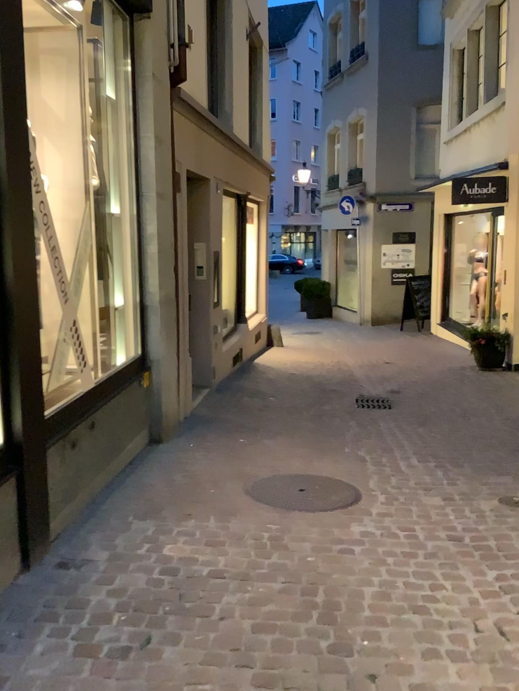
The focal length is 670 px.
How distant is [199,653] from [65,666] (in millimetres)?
450

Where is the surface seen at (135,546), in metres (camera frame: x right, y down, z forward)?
(-0.59, 0.96, 3.25)

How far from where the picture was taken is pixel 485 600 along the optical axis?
9.28ft

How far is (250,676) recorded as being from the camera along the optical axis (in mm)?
2271

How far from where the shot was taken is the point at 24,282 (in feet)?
9.42

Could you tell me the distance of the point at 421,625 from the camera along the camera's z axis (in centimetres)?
262

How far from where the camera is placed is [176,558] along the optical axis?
123 inches

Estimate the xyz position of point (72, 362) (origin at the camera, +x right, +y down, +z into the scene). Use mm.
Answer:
(-1050, 92, 3761)

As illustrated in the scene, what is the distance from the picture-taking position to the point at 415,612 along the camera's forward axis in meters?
2.71

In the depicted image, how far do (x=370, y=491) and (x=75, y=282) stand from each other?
2.16 metres

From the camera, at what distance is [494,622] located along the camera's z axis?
105 inches

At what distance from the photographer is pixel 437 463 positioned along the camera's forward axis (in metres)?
4.79

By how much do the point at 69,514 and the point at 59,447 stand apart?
393mm

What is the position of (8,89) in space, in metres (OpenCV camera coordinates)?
(-1.03, -1.05, 2.70)

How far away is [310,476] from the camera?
4.45m

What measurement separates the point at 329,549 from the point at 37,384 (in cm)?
159
